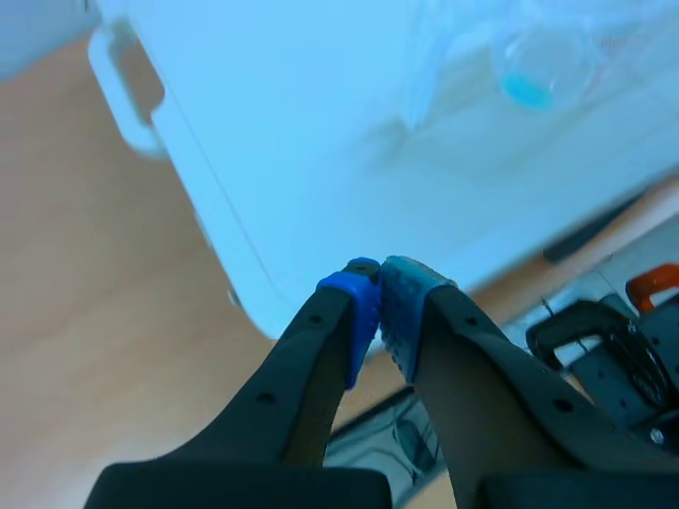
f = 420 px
Input: depth of the surface at x=280, y=225
A) 25.6 cm
B) 13.4 cm
C) 48.7 cm
D) 92.8 cm
Output: A
Input: depth of the surface at x=254, y=253
A) 25.2 cm
B) 39.4 cm
Output: A
Input: depth of the surface at x=12, y=214
A) 55.9 cm
B) 214.8 cm
C) 28.5 cm
D) 109.6 cm
Output: A
Input: depth of the surface at x=599, y=102
A) 25.6 cm
B) 54.4 cm
C) 115.6 cm
Output: A
Input: depth of the surface at x=17, y=280
A) 52.7 cm
B) 30.8 cm
Output: A
Input: depth of the surface at x=214, y=301
A) 88.7 cm
B) 48.7 cm
Output: B
Input: So is the surface at x=559, y=362 further from the camera than 90 cm, would you say?
A) No
B) Yes
Output: A
Input: How far is the surface at x=280, y=225 located from the surface at x=17, y=280?
A) 26.4 cm
B) 46.7 cm
Output: B
